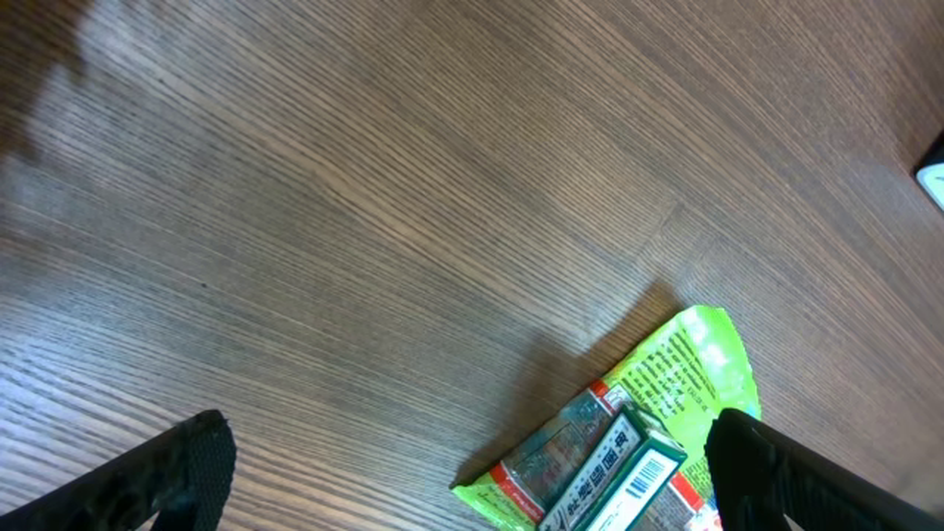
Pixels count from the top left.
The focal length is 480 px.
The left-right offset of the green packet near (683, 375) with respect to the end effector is 4.7 in right.
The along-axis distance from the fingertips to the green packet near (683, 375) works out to 5.7 in.
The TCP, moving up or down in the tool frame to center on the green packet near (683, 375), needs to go 4.0 in down.
